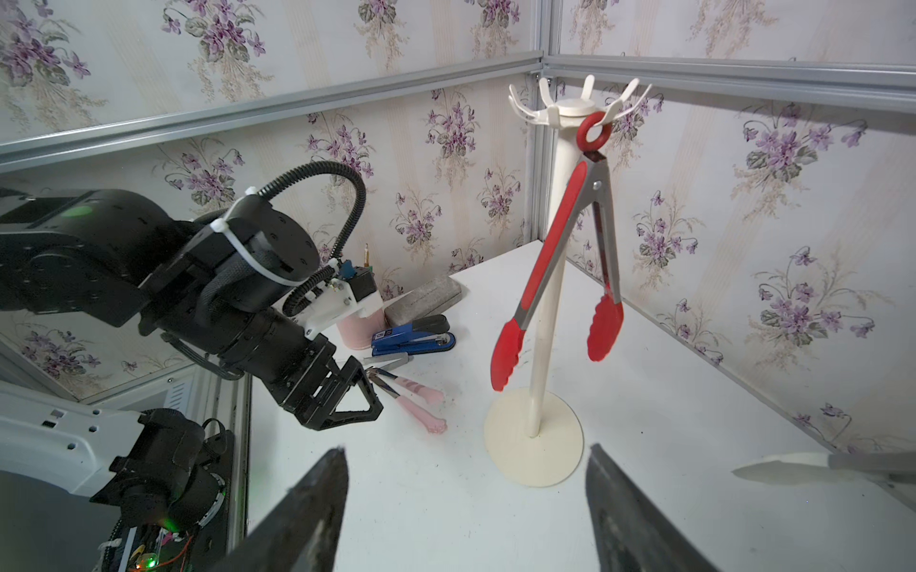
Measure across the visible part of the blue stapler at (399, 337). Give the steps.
True span ~ 14.2 cm
Edges: (371, 340), (449, 332)
Span in the image = sqrt((449 - 371)**2 + (340 - 332)**2) = 78 px
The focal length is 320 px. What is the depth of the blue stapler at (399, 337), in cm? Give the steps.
Distance = focal length * true span / span in the image = 320 * 14.2 / 78 = 58.3 cm
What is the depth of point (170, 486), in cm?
33.8
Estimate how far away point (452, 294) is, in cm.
67.8
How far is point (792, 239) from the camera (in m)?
0.43
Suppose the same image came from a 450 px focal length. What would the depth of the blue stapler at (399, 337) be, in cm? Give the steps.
Distance = focal length * true span / span in the image = 450 * 14.2 / 78 = 81.9 cm
